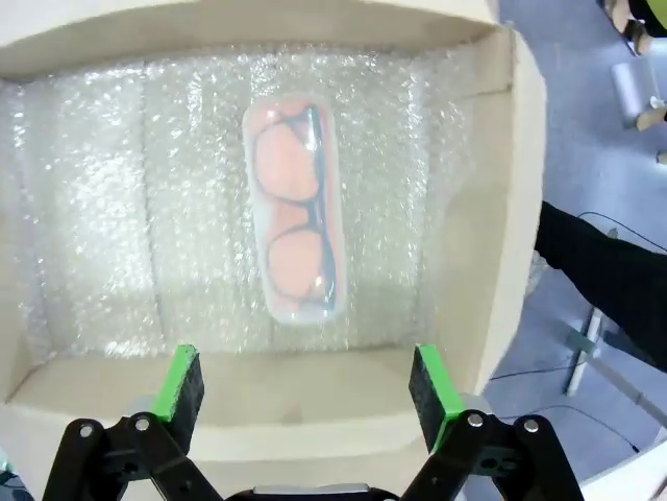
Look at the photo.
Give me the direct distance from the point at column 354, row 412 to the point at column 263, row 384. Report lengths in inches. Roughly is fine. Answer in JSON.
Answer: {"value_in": 3}
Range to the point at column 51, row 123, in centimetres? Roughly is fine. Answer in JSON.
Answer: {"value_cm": 22}
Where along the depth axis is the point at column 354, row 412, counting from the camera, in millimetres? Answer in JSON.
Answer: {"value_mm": 240}
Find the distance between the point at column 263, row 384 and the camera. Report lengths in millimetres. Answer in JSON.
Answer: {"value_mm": 267}
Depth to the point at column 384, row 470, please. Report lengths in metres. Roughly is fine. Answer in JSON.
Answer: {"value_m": 0.38}
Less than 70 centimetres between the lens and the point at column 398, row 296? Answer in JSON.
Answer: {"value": true}
